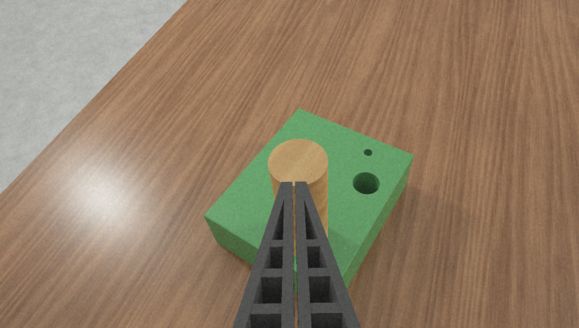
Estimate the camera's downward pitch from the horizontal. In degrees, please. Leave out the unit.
52

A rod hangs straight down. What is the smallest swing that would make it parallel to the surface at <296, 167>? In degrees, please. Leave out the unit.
90

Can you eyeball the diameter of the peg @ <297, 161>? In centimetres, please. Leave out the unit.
2

